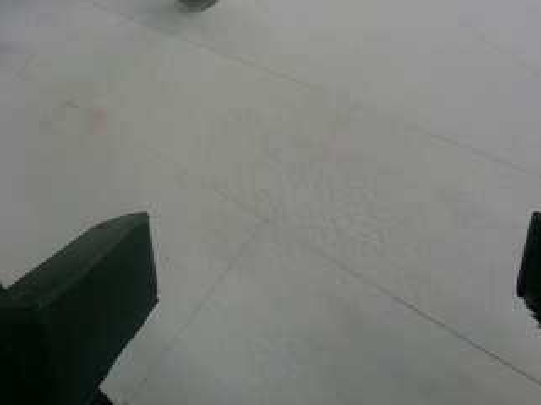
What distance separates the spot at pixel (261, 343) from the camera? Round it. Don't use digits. Seventeen centimetres.
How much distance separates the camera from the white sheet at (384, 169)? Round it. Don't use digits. Twenty centimetres.
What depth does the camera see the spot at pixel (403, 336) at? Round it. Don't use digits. Sixteen centimetres.
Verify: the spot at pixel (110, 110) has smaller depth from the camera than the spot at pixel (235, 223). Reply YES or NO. NO.
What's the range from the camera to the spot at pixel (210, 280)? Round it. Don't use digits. Nineteen centimetres.
